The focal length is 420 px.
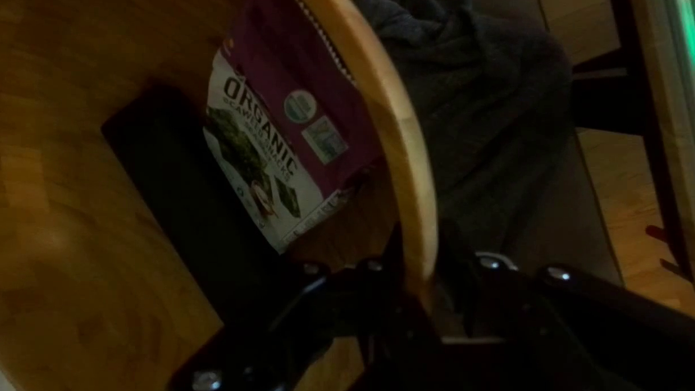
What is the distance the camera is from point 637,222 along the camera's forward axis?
4.359 feet

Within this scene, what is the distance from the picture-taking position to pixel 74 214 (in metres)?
0.237

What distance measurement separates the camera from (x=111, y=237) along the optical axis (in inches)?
9.48

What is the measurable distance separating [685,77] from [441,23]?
0.374 m

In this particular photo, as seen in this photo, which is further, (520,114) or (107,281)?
(520,114)

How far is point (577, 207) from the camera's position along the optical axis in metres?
0.871

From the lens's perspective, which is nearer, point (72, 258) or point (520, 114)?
point (72, 258)

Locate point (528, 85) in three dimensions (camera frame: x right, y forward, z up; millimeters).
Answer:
(341, 790, 208)

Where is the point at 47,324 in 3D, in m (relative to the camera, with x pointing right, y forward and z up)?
(-0.161, 0.225, -0.069)

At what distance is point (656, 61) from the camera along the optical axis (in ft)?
1.831

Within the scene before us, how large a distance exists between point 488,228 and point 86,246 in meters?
0.733

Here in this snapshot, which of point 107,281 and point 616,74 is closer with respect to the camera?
point 107,281

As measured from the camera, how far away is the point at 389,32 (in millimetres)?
747

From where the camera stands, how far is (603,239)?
0.884 m

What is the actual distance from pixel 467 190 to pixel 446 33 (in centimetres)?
28.3

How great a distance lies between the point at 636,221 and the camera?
52.31 inches

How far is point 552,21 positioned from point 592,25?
100mm

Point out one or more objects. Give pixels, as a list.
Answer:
- seaweed snack packet [287, 131]
